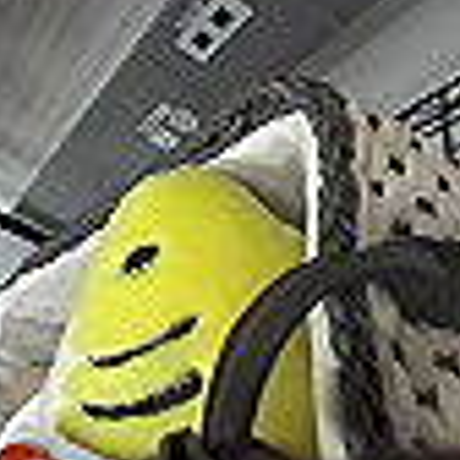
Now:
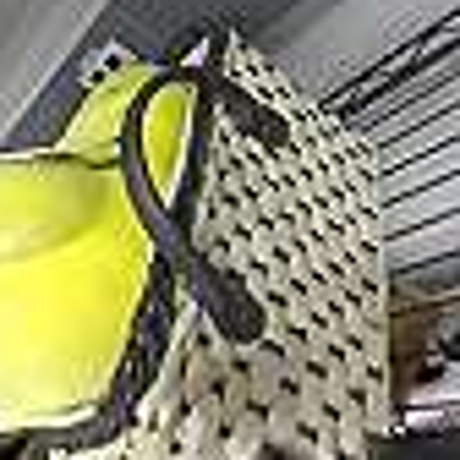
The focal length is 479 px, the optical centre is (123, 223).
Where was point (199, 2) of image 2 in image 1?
out of view
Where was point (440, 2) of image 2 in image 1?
out of view
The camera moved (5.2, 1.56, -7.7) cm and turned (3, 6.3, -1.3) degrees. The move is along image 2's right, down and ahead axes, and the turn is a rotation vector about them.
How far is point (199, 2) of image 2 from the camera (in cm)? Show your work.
Match in image 1: out of view, so can't triangulate
Estimated depth ≈ 43.0 cm
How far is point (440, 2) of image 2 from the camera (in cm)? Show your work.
Match in image 1: out of view, so can't triangulate
Estimated depth ≈ 42.3 cm
